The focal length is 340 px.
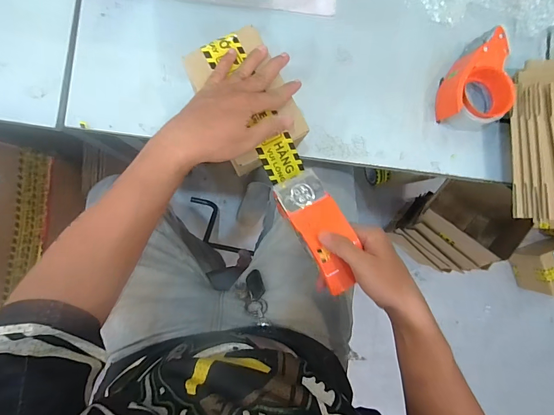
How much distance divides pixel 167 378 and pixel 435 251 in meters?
0.92

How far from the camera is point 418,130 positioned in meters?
0.55

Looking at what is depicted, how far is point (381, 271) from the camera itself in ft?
1.21

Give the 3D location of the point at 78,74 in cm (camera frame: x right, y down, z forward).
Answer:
(-29.5, -19.8, 50.1)

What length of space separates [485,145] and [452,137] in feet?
0.19

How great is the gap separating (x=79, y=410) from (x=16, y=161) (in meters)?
0.54

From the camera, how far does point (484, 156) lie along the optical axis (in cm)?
56.0

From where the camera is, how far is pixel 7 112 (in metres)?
0.48

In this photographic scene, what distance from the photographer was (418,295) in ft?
1.23

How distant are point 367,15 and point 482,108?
0.25m

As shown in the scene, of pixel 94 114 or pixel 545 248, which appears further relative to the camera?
pixel 545 248

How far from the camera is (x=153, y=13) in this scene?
50.6 cm

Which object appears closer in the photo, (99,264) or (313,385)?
(99,264)

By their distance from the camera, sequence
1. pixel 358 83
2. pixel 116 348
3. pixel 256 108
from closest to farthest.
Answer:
pixel 256 108 → pixel 116 348 → pixel 358 83

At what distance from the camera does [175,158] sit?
0.34m

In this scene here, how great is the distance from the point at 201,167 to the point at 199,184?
0.206ft

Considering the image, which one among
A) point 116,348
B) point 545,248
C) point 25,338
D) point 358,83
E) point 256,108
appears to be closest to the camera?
point 25,338

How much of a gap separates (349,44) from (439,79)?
0.529 feet

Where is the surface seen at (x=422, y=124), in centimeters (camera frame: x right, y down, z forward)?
(23.8, -13.5, 55.0)

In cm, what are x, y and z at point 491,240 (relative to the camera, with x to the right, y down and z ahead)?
(60.6, 9.2, 95.3)

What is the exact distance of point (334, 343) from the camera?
0.51m

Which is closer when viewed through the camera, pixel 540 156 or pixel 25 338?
pixel 25 338

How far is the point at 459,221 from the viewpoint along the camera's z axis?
3.290 feet
